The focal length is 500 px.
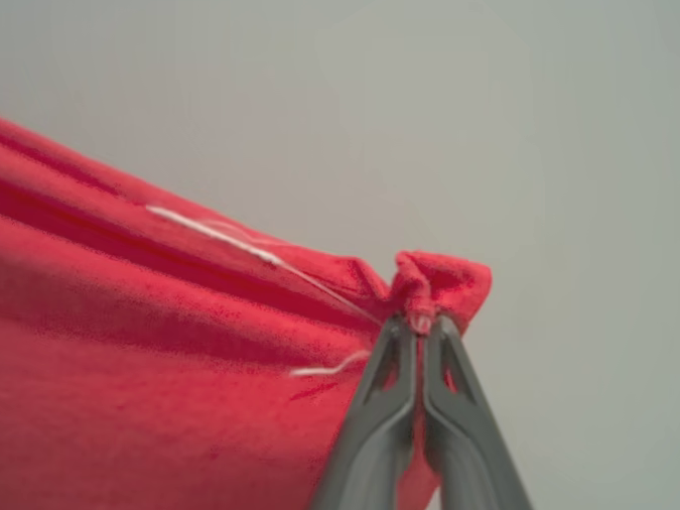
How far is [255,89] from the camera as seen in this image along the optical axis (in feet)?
1.070

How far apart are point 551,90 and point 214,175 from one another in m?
0.239

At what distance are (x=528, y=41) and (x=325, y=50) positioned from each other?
144 millimetres

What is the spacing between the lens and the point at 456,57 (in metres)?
0.339

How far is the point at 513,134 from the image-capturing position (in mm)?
340

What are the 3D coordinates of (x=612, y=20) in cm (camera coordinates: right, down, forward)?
(19.6, -17.0, 34.2)

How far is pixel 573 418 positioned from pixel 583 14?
0.959 feet

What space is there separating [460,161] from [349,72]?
94 mm

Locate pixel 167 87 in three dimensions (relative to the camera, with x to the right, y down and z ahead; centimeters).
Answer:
(-10.4, -10.2, 32.3)

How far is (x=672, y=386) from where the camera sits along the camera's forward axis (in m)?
0.326

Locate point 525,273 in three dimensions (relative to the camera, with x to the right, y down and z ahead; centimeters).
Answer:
(13.3, 1.3, 34.2)

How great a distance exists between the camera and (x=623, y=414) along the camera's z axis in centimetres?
33.1

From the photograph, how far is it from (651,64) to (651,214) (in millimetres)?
110

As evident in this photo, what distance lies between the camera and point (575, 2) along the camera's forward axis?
34.4 cm

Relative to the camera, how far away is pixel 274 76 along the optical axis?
1.074ft

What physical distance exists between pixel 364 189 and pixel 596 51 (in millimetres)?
198

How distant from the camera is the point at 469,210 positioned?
335 millimetres

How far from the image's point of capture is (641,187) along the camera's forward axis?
33.7 centimetres
